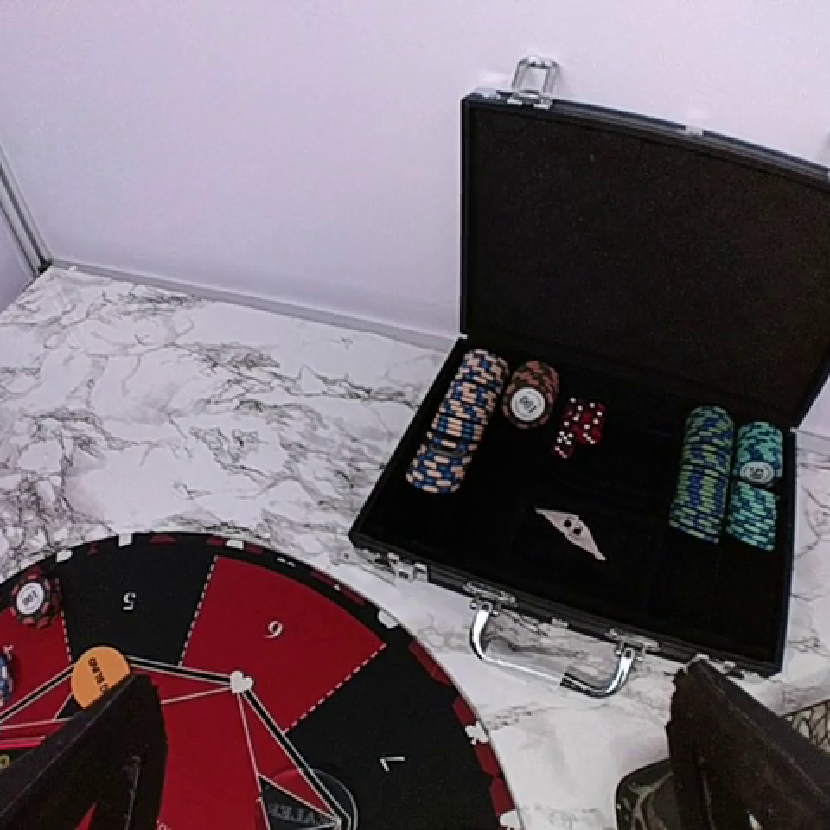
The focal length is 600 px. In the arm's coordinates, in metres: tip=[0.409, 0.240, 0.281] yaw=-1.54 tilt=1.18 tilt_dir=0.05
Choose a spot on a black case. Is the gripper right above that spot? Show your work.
Black case: pixel (682, 267)
Going straight down, the gripper lands at: (437, 808)
Error right in the picture ≈ 0.181 m
Error up in the picture ≈ 0.301 m
Picture right, in the arm's axes = (cos(yaw), sin(yaw)) = (cos(-1.54), sin(-1.54)) = (0.031, -1.000)
Picture up, in the arm's axes = (-sin(yaw), cos(yaw)) = (1.000, 0.031)
Move = error right · picture right + error up · picture up = 0.181 · (0.031, -1.000) + 0.301 · (1.000, 0.031) = (0.307, -0.172) m
New position = tip + move = (0.409, 0.240) + (0.307, -0.172) = (0.716, 0.068) m
Length of the move = √(0.307² + (-0.172)²) = 0.352 m
Lined up (within 0.02 m)? 0.352 ≥ 0.02, so no
